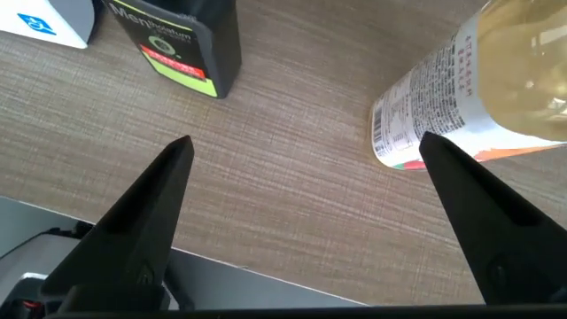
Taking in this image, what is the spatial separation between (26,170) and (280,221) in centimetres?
19.2

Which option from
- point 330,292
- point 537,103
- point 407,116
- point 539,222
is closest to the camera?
point 539,222

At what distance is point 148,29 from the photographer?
0.158m

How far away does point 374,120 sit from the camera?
22.8 centimetres

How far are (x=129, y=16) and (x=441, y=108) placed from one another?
16.9 cm

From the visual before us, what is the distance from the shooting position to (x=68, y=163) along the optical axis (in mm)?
213

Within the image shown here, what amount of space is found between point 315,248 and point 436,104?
13.5 centimetres

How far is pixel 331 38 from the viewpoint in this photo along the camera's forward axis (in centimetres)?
26.0

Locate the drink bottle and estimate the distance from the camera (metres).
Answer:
[479,89], 0.118 metres

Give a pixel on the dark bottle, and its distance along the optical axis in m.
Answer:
(182, 44), 0.162 m

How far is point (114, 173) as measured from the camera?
0.216 metres

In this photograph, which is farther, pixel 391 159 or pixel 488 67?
pixel 391 159

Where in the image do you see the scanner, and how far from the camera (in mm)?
[43, 20], 199 mm

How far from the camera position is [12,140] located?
211 millimetres

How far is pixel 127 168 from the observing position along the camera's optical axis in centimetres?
21.7

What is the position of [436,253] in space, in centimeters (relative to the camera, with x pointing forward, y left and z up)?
(23.5, -12.6, -7.9)

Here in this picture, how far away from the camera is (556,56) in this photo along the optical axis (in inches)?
3.93

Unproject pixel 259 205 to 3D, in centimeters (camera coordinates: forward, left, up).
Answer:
(22.5, 1.8, -3.7)

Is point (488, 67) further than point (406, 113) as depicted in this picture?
No
